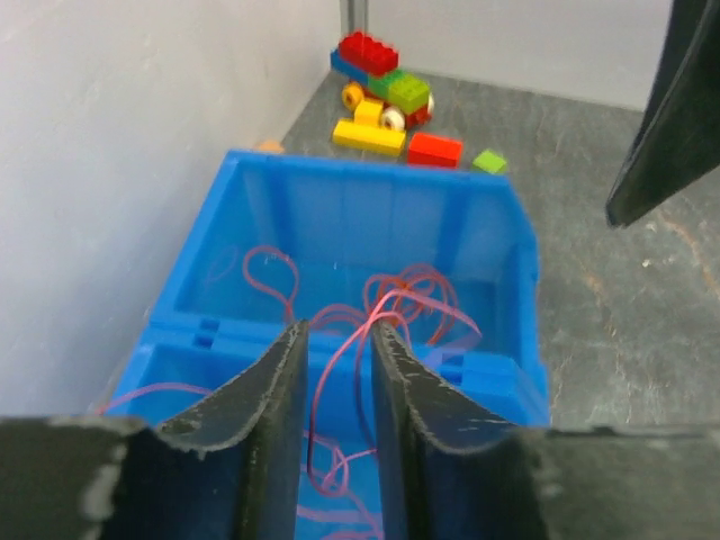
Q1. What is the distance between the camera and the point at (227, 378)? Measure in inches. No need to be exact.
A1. Around 11 inches

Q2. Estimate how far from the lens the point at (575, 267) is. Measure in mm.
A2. Around 433 millimeters

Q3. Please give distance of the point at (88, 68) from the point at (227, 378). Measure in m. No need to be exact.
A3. Around 0.20 meters

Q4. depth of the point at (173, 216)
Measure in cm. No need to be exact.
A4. Around 39 centimeters

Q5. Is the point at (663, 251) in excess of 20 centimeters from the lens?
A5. Yes

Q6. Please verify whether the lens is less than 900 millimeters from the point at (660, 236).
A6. Yes

